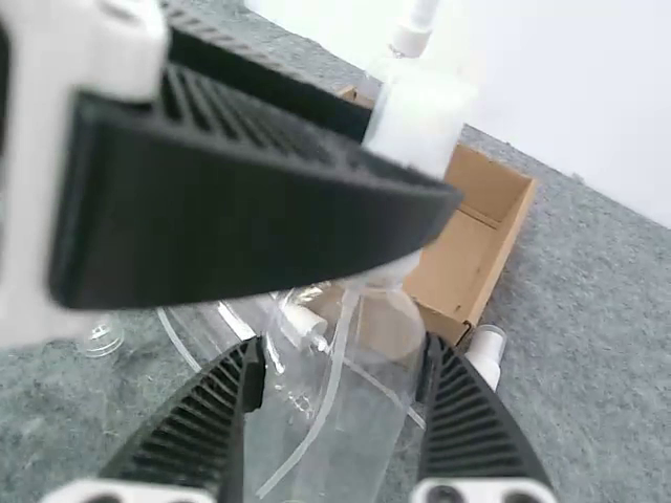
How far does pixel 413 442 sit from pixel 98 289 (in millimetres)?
213

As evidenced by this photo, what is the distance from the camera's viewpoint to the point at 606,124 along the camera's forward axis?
15.88 inches

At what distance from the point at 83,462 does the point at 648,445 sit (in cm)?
28.6

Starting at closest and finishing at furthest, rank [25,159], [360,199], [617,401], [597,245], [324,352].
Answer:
[25,159] → [360,199] → [324,352] → [617,401] → [597,245]

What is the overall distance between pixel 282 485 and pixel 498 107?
1.313 feet

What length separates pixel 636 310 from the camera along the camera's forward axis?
1.100ft

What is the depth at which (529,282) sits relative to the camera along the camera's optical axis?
33.1 centimetres

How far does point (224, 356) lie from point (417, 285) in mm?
207

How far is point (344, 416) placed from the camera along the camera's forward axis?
126 mm

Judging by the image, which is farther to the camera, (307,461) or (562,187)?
(562,187)

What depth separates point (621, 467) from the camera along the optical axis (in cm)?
25.0

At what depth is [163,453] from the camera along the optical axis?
84 millimetres

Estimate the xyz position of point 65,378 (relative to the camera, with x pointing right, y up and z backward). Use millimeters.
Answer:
(-128, -58, -217)

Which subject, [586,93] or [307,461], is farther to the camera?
[586,93]

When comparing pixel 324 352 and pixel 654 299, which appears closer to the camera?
pixel 324 352

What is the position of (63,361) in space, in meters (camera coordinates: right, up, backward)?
(-0.132, -0.051, -0.222)

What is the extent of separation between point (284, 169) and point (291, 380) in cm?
8.0

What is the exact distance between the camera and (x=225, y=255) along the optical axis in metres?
0.060

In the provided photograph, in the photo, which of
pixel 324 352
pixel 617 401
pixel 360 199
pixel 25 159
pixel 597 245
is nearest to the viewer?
pixel 25 159

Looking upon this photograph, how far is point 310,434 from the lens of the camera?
0.129m

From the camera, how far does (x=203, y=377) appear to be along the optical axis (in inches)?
4.13

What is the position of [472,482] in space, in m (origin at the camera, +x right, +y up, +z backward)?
(0.021, -0.038, -0.078)

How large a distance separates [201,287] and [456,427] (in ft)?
0.199
